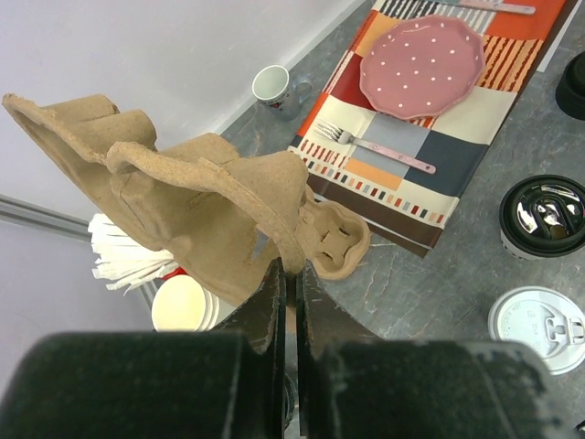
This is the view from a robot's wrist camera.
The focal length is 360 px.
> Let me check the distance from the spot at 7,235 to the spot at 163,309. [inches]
12.7 inches
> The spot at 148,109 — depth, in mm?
642 millimeters
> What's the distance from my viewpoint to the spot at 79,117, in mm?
185 millimeters
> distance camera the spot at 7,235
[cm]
58.6 centimeters
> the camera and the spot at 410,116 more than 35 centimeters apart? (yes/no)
yes
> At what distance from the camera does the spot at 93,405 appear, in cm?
3.0 centimeters
